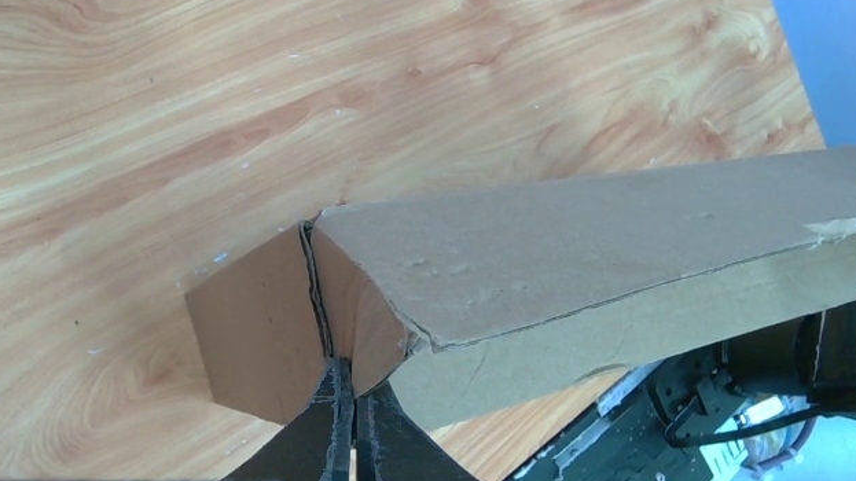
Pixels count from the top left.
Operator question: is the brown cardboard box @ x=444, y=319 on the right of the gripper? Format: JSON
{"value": true}

